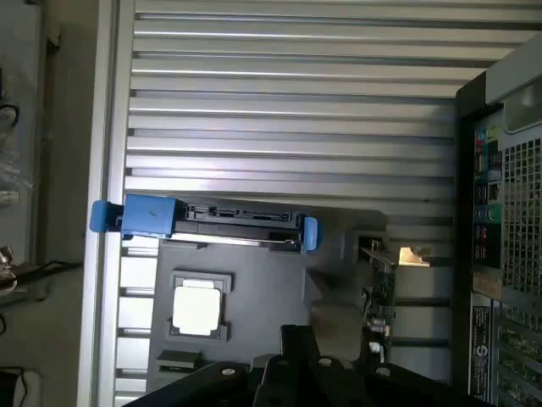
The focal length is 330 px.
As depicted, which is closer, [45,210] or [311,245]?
[311,245]

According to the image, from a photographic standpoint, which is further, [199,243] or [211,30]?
[211,30]

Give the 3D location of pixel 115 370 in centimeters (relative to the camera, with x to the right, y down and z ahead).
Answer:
(-15.2, 16.0, 32.4)

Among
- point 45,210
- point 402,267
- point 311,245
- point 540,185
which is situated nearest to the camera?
point 311,245

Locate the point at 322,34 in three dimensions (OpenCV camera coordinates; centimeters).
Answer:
(5.2, -17.2, 32.9)

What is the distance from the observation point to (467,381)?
297mm

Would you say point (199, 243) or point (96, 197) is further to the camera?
point (96, 197)

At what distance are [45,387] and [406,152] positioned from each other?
1.365 m

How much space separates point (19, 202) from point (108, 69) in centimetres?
89.0

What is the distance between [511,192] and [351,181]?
0.422 ft

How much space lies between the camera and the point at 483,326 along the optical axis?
296 mm

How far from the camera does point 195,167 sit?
0.328 metres

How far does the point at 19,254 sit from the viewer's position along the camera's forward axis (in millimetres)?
985

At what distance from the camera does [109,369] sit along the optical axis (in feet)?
1.061

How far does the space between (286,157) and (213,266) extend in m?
0.126

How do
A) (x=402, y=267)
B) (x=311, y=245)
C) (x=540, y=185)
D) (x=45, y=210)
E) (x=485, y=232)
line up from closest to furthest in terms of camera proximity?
(x=311, y=245) → (x=540, y=185) → (x=485, y=232) → (x=402, y=267) → (x=45, y=210)

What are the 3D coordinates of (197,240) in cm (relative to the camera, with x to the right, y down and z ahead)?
(-3.7, 1.7, 17.2)

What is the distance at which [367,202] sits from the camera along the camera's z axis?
12.68 inches

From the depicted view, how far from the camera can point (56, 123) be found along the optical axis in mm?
1166

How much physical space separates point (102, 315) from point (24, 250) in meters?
0.869

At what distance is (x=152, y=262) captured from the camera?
1.066 feet

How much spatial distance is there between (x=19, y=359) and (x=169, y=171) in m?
1.221

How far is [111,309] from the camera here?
325 mm
